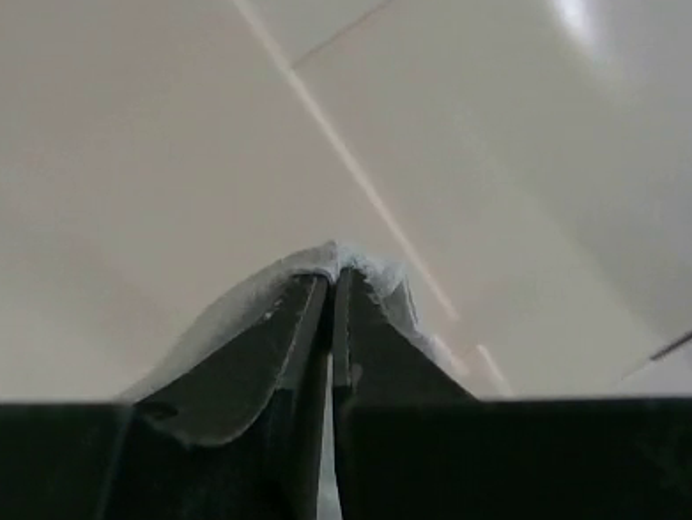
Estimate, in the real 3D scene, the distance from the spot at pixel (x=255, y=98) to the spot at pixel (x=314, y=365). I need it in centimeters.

51.7 cm.

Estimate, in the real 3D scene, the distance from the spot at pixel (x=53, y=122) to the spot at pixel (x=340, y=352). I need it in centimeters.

48.0 cm.

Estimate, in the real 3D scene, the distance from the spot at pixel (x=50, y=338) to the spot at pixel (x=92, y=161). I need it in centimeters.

21.4 cm.

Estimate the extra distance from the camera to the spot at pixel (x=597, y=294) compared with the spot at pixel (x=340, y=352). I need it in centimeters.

109.8 cm.

